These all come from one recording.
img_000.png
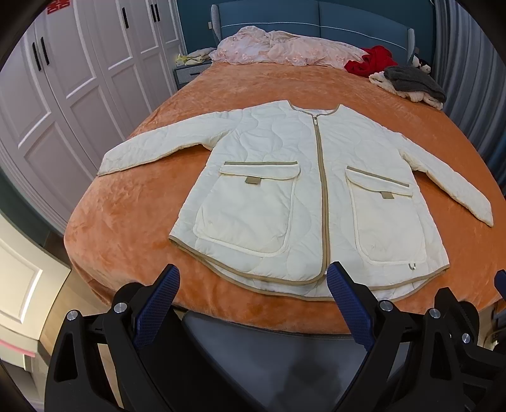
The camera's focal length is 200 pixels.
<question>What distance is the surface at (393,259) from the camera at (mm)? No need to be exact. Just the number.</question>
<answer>253</answer>
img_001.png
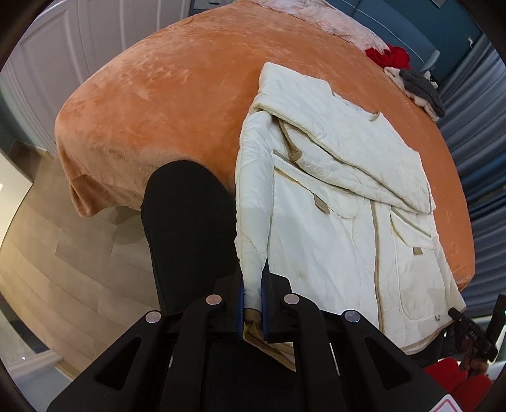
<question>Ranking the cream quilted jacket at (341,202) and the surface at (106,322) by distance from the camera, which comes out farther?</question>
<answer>surface at (106,322)</answer>
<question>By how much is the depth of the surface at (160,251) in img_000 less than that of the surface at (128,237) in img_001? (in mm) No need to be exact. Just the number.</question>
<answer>315</answer>
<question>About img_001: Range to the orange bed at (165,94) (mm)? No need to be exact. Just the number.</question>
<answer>273</answer>
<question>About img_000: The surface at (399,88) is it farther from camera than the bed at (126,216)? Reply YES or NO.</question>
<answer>YES</answer>
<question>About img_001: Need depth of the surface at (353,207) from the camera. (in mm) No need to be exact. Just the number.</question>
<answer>250</answer>
